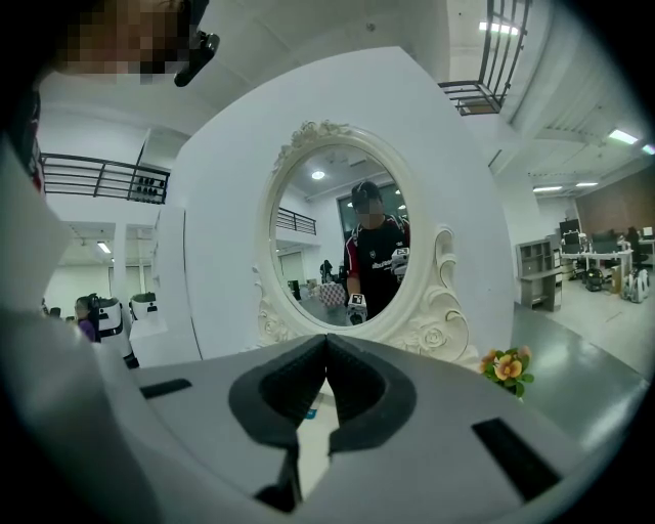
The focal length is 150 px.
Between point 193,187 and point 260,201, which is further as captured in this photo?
point 193,187

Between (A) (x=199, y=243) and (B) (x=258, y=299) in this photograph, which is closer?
(B) (x=258, y=299)

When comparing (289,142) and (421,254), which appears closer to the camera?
(421,254)

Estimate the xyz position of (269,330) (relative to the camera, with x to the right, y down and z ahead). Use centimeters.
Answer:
(-21.6, 25.8, 52.0)

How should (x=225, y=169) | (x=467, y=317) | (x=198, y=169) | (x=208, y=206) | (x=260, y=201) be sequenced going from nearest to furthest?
1. (x=467, y=317)
2. (x=260, y=201)
3. (x=225, y=169)
4. (x=208, y=206)
5. (x=198, y=169)

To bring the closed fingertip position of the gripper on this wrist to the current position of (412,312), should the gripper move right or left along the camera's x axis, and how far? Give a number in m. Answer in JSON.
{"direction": "right", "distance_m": 0.195}

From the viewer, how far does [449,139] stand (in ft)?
0.899

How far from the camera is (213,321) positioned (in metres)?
0.810

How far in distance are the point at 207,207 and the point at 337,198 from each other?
3.009 ft

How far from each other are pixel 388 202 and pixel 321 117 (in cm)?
39.3

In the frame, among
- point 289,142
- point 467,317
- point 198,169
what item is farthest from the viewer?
point 198,169

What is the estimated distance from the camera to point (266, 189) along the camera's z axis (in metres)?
0.504

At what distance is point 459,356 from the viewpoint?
253mm

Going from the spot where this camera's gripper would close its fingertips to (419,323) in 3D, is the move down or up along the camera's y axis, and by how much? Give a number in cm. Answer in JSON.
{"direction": "down", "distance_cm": 9.2}

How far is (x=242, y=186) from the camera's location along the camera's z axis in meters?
0.613

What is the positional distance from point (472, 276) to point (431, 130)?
0.385 meters

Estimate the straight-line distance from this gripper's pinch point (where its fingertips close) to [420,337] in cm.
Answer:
31.6

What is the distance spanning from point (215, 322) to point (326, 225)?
3.008 ft

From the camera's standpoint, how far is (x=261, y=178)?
0.543 metres

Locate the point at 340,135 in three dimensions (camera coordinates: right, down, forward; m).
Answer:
(0.034, -0.356, 0.369)

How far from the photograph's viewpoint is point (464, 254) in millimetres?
275

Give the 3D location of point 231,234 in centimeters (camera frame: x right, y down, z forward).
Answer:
(-45.8, -12.0, 65.6)

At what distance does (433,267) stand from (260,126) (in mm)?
901

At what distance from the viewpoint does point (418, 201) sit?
0.309 m

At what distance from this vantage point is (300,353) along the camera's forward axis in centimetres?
7.9

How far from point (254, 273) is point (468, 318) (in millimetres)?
683

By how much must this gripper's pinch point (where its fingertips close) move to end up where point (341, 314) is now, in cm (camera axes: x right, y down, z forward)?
(4.5, 10.9, 33.6)
